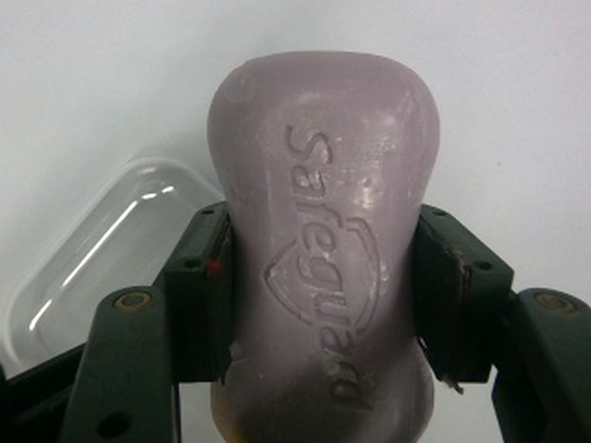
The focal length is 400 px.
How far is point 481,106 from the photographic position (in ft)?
0.550

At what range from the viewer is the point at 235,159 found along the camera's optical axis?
0.073 metres

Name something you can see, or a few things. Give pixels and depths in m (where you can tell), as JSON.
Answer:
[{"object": "soap bar", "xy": [322, 240], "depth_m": 0.072}, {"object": "clear lid", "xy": [89, 268]}]

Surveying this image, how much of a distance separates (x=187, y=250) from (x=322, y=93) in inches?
1.50

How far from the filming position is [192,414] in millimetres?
160

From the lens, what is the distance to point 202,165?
16.5 centimetres

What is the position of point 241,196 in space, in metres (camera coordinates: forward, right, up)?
(0.075, -0.010, 0.005)

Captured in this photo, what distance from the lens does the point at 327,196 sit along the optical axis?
70mm

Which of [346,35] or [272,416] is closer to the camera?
[272,416]

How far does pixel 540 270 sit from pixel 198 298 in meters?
0.150

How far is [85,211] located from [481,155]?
0.165m

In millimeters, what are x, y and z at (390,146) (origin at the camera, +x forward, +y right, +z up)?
(71, 17, 13)

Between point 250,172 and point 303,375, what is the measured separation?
0.038 m

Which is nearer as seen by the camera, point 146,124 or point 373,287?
point 373,287

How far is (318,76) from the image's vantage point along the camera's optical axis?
0.072 meters

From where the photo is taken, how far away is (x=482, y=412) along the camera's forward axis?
0.162 m

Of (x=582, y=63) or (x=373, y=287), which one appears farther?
(x=582, y=63)

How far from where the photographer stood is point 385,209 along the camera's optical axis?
0.239 ft
